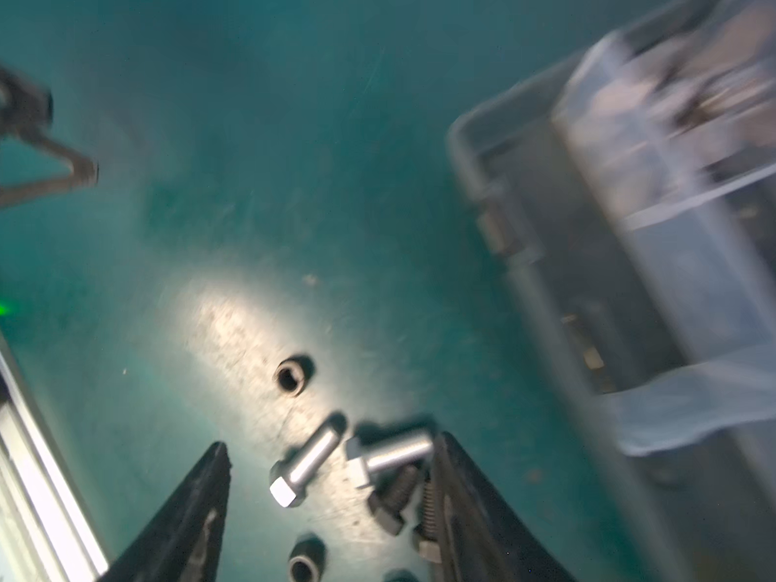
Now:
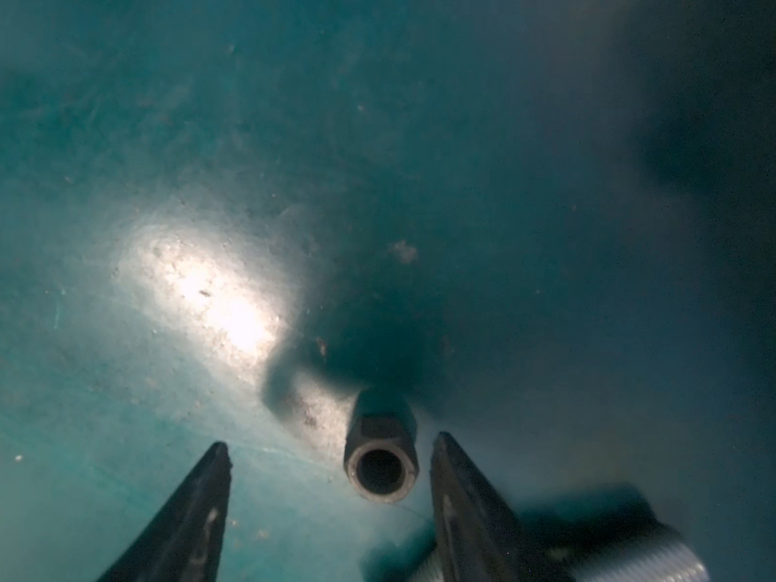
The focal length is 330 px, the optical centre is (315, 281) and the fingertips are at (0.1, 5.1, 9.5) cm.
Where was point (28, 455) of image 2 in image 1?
[129, 370]
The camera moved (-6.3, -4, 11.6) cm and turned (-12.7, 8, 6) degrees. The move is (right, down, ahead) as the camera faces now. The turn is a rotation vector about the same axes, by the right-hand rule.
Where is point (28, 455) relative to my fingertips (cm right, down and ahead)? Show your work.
Same point in image 1: (129, 370)
Lens distortion: small
Corrected for the turn = (129, 370) rotated by (12.7, -8, -6) degrees = (80, 321)
Disparity in y = 321 - 455 = -134 px
Pixels from centre = 321 - 281 = 40 px
Depth = (focal length · move down - pixels from centre · move ahead) / disparity = (330 · (-4) - 40 · 11.6) / (-134) = (-1320 - 464) / (-134) = -1784 / (-134) = 13.3 cm
Right of the camera ≈ -11.6 cm
Down from the camera ≈ 6.6 cm
Offset = (right, down, depth) - fingertips = (-11.6, 6.6, 13.3) - (0.1, 5.1, 9.5) = (-11.7, 1.5, 3.8) cm
Would closing now pinch that exact spot? no
